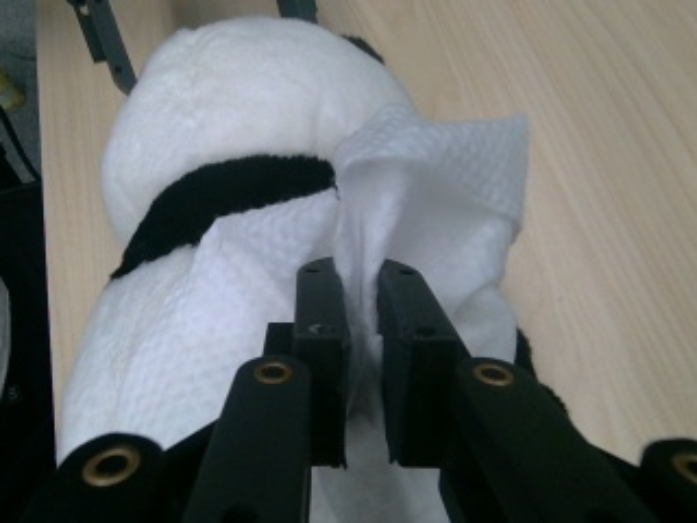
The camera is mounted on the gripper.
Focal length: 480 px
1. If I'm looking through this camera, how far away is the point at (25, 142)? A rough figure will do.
1.05m
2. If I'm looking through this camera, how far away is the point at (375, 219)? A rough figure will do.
0.11m
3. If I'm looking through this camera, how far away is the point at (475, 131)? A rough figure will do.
0.13m
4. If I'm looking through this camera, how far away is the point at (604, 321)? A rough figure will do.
0.25m
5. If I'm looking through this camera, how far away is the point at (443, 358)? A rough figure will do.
0.07m
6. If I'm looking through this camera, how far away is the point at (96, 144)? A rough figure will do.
0.28m
